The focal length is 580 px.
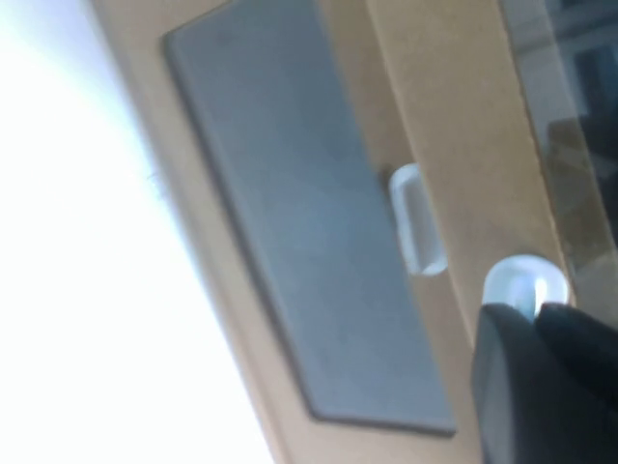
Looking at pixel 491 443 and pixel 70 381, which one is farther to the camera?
pixel 70 381

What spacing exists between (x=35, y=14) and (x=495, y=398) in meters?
0.22

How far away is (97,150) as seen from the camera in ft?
0.80

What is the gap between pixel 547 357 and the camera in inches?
3.61

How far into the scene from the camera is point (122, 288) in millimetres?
245

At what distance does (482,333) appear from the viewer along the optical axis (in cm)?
11.0

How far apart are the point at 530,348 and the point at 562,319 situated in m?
0.02

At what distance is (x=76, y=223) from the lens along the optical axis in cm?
23.3

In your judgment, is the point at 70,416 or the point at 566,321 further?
the point at 70,416

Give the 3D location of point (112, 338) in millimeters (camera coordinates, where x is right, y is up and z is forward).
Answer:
(-77, -41, 239)

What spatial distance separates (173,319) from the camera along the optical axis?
0.26m

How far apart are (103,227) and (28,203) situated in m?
0.03

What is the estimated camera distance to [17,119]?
220 mm

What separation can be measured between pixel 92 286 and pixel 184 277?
0.153 ft

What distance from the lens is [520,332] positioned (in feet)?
0.33

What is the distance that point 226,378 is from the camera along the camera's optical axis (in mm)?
282

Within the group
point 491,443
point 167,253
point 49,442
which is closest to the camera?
point 491,443

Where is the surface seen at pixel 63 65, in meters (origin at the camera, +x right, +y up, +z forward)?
(-0.096, 0.070, 0.237)

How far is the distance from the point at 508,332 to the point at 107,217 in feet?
0.61

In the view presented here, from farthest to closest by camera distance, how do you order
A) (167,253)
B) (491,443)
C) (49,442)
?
(167,253) > (49,442) > (491,443)

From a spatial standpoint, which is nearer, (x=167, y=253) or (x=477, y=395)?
(x=477, y=395)

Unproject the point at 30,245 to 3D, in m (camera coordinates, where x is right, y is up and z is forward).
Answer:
(-0.100, -0.002, 0.218)

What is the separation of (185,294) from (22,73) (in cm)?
11.3
